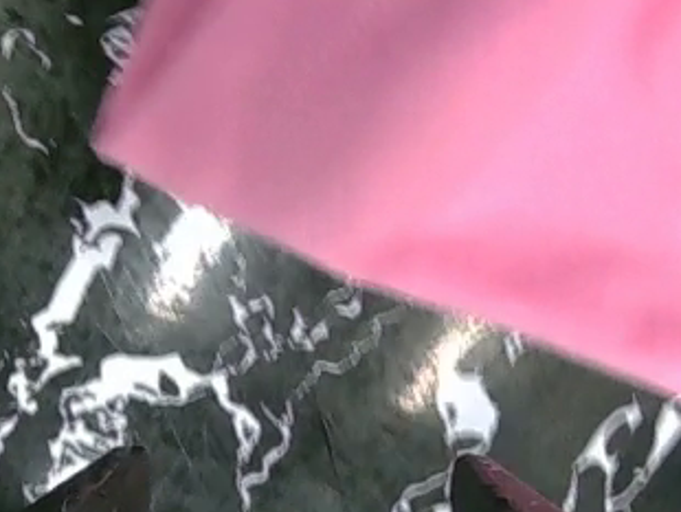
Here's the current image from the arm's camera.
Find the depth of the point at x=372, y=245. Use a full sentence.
The point at x=372, y=245 sits 17.1 cm from the camera.
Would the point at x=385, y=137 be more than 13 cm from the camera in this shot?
yep
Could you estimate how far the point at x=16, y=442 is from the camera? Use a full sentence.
Looking through the camera, the point at x=16, y=442 is about 19.7 cm away.
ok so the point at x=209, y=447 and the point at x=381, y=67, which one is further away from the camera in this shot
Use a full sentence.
Of the two, the point at x=209, y=447 and the point at x=381, y=67, the farther is the point at x=209, y=447.
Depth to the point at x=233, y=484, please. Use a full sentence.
In camera coordinates, the point at x=233, y=484 has a depth of 21.5 cm.
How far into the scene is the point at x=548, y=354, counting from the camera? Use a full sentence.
The range from the camera to the point at x=548, y=354 is 21.5 cm.
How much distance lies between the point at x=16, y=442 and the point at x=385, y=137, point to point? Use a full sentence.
Between the point at x=16, y=442 and the point at x=385, y=137, the distance is 11.3 cm.
